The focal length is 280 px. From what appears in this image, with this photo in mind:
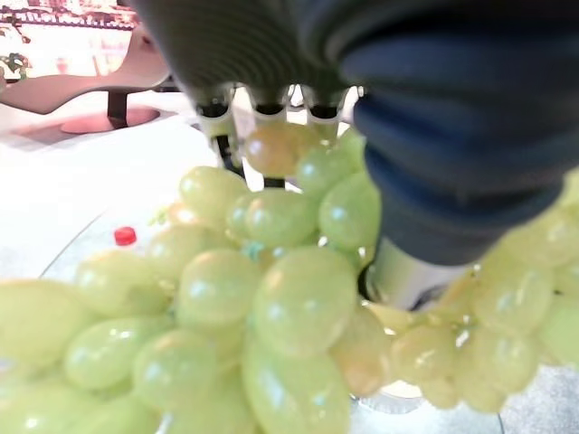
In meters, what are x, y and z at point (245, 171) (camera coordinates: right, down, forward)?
(-0.027, -0.034, 0.151)

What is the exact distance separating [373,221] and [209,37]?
6.7 centimetres

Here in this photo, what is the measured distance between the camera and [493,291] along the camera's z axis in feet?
0.31

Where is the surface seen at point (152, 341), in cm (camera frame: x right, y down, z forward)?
(-4.2, 3.1, 8.3)

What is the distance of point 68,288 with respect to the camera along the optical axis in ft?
0.28

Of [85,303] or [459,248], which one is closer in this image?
[459,248]

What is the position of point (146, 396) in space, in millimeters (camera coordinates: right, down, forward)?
(-40, 43, 76)

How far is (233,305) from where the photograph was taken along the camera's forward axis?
0.08m

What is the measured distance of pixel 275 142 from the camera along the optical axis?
0.12m

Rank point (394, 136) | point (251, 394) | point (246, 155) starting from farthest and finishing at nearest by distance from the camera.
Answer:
point (246, 155) → point (251, 394) → point (394, 136)

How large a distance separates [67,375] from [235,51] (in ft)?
0.33

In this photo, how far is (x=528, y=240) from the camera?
9.2cm

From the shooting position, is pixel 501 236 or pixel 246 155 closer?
pixel 501 236

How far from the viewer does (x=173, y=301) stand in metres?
0.10

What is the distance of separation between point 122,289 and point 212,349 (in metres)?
0.04

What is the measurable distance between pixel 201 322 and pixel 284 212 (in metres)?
0.04

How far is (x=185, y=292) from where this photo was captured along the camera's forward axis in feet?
0.28

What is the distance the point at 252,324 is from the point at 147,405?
1.36 inches

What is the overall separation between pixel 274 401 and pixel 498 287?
8.0 cm

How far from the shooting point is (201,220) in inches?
4.47

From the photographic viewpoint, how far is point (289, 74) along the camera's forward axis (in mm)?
78

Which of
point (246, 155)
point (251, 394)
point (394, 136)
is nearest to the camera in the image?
point (394, 136)

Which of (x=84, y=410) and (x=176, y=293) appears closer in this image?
(x=84, y=410)
